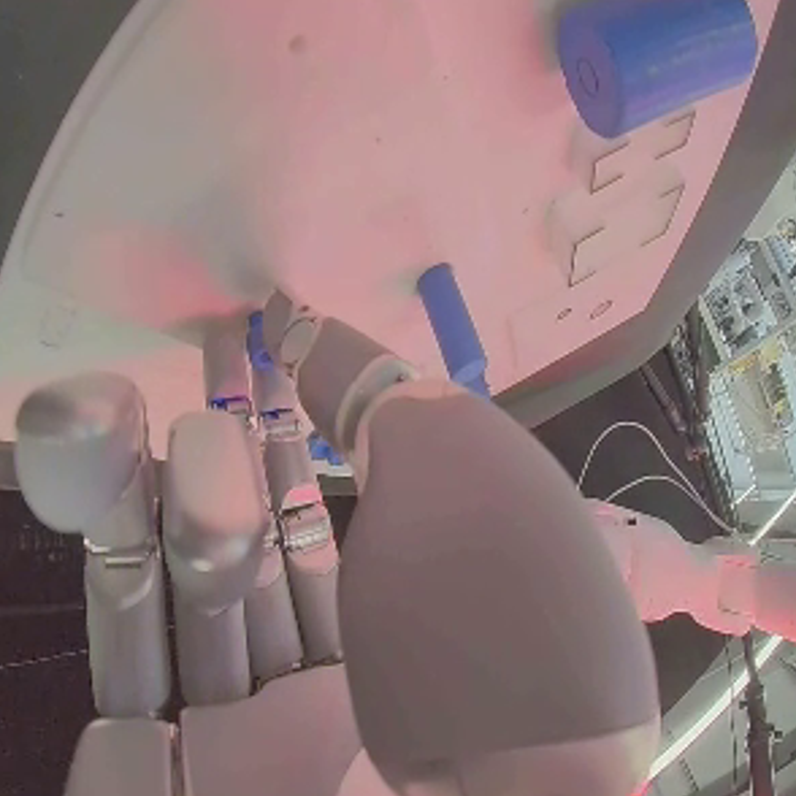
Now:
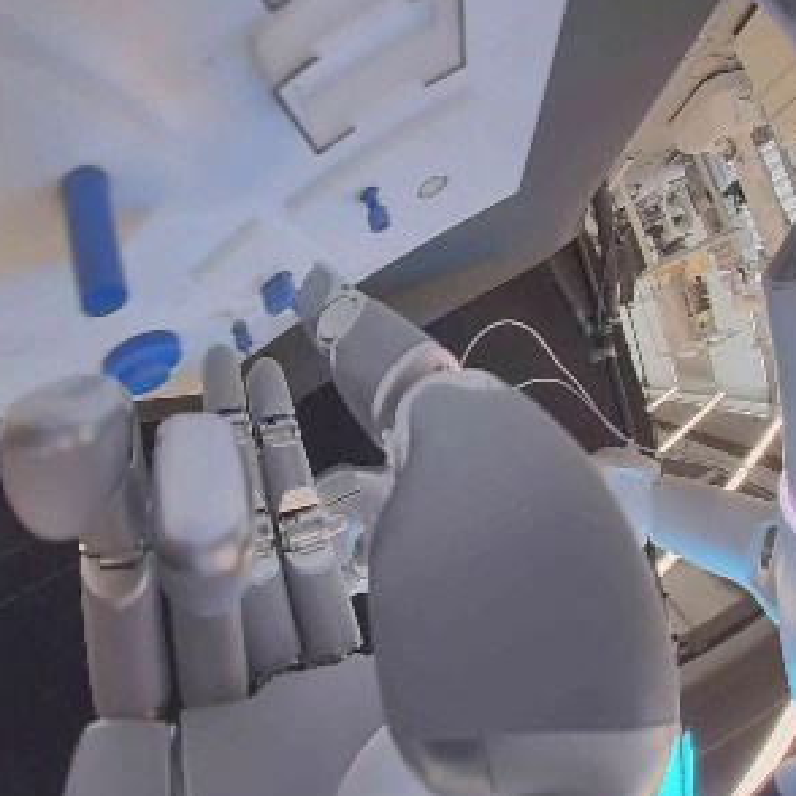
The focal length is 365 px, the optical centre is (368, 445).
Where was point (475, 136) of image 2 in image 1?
[635, 272]
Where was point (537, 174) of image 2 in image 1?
[660, 295]
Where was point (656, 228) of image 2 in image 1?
[727, 321]
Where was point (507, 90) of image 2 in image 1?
[664, 238]
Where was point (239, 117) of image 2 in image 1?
[522, 252]
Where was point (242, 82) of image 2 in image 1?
[536, 229]
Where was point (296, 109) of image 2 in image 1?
[577, 259]
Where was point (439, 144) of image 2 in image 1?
[614, 280]
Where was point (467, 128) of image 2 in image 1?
[633, 267]
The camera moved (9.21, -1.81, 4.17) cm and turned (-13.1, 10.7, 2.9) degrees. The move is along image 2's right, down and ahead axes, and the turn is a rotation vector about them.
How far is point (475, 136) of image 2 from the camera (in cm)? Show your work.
Match in image 1: (635, 272)
Lens distortion: too large to triangulate
Estimated depth: about 18.9 cm
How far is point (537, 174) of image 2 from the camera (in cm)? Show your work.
Match in image 1: (660, 295)
Lens distortion: too large to triangulate
Estimated depth: about 27.6 cm
